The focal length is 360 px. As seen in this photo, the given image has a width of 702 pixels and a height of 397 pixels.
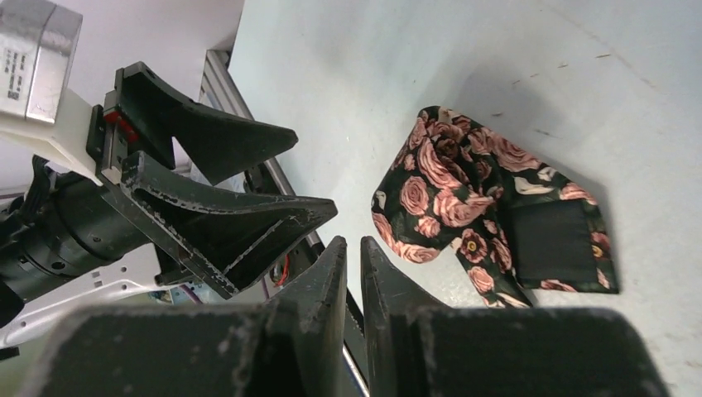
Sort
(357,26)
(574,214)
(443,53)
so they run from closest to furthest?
(574,214) < (443,53) < (357,26)

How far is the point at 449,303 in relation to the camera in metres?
0.078

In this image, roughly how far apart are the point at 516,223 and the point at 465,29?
13.2 centimetres

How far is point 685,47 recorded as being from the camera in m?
0.158

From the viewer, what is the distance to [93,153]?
17.3 centimetres

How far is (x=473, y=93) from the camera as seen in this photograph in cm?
23.9

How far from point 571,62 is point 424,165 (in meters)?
0.096

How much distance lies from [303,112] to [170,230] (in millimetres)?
250

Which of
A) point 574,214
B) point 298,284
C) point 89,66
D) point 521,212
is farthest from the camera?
point 89,66

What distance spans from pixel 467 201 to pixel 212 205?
0.131 meters

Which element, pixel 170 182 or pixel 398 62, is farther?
pixel 398 62

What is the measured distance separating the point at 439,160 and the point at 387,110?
4.69 inches

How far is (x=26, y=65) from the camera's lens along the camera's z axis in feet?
0.461

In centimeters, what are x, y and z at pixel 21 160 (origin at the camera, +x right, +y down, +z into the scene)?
(-52.6, -6.0, 55.7)

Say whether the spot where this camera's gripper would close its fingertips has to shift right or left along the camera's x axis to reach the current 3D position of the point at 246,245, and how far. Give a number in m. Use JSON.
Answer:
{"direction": "left", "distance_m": 0.063}

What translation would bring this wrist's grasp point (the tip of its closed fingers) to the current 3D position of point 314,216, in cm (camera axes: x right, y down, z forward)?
(-2.4, -0.7, 7.4)

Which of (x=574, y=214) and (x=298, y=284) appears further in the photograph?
(x=574, y=214)

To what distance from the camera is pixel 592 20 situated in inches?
7.16

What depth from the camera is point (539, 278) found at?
0.736ft

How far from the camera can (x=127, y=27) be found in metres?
0.476

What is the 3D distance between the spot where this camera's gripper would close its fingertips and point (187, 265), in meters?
0.096

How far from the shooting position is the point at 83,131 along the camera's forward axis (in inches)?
6.84

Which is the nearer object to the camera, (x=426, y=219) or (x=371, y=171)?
(x=426, y=219)

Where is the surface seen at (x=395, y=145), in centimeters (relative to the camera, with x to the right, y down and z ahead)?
(3.5, -4.5, 30.1)

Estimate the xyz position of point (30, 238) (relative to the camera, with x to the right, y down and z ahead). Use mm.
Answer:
(-174, 21, 189)

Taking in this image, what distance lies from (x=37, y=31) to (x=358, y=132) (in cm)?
23.3

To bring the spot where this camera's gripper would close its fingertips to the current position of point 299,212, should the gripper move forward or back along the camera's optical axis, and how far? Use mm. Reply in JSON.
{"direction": "forward", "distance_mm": 66}
